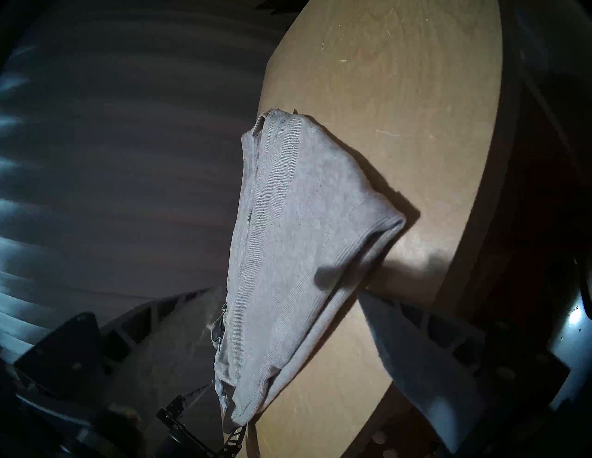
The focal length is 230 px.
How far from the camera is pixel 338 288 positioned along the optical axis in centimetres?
13.7

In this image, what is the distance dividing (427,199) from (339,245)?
2.15 inches

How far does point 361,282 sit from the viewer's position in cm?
12.7

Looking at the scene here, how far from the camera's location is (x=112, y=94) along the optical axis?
81.5 cm

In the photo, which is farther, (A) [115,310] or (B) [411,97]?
(A) [115,310]

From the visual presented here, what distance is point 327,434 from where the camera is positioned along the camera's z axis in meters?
0.14

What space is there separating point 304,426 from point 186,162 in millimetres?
1089

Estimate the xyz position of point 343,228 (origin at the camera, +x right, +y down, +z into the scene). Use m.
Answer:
(0.030, 0.000, 0.132)

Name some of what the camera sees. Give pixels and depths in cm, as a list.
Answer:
- leg hem (383, 228): 10.5 cm
- desk (416, 96): 10.0 cm

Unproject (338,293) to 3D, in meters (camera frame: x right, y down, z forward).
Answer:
(0.028, 0.040, 0.137)

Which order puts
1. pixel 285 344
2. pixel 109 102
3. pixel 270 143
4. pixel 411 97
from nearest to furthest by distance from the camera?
pixel 411 97 < pixel 285 344 < pixel 270 143 < pixel 109 102

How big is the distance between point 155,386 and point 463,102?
0.502 ft

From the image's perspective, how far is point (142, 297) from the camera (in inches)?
45.69

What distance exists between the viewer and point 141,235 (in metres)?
1.06

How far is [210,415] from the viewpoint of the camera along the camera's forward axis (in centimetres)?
161.7

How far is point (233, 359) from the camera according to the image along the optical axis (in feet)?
1.22

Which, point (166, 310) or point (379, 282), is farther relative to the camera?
point (379, 282)

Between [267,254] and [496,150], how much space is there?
246 millimetres
